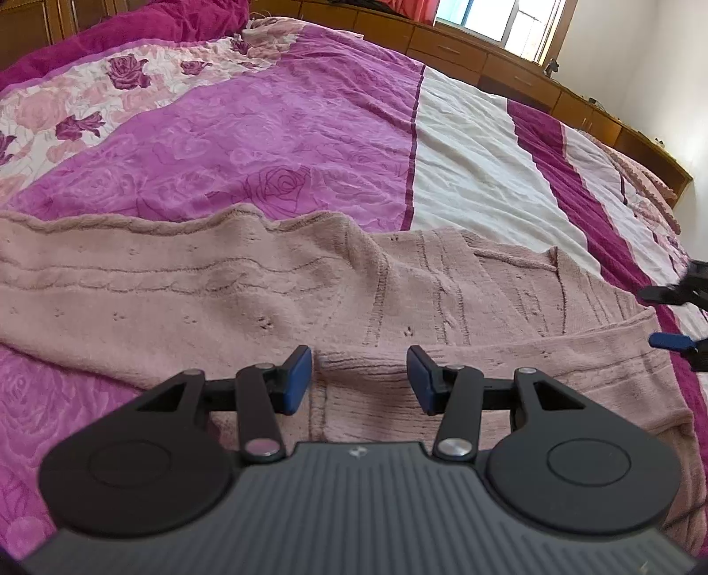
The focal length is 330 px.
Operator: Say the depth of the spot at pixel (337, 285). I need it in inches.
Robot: I'd say 9.4 inches.
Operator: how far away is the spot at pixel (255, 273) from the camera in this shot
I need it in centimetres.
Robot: 21.3 centimetres.
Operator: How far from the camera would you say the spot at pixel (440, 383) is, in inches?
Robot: It's 4.0 inches away.
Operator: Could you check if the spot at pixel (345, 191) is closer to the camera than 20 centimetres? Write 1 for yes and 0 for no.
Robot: 0
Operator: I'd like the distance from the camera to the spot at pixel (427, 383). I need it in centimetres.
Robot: Its depth is about 10.5 centimetres.
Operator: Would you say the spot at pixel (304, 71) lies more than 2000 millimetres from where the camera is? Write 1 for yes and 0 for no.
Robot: 0
